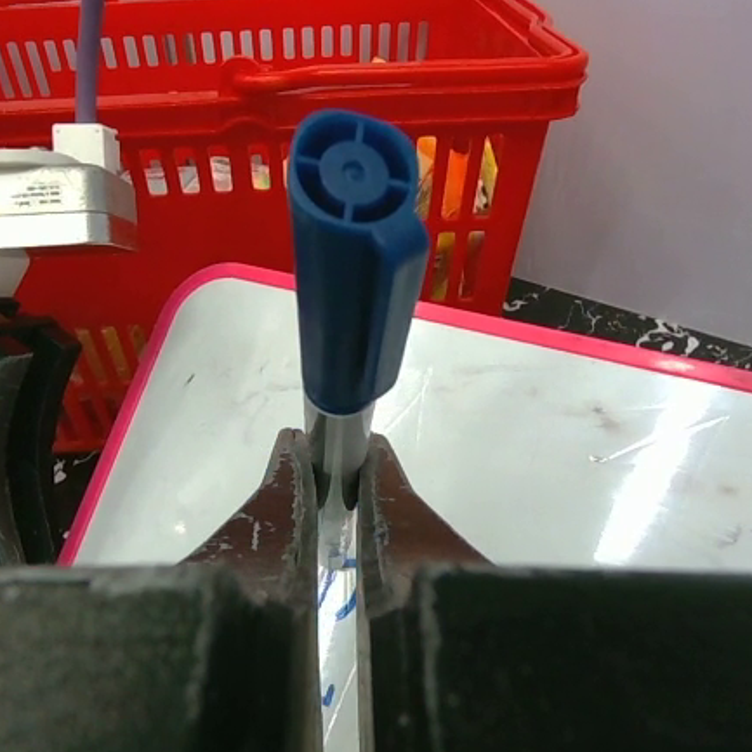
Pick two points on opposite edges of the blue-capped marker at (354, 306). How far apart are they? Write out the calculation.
Real size: about 1.3 cm
Edges: (299, 311), (415, 302)
Size in the image = sqrt((415 - 299)^2 + (311 - 302)^2) = 116 px
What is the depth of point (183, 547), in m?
0.221
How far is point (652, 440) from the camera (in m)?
0.190
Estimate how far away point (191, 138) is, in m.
0.301
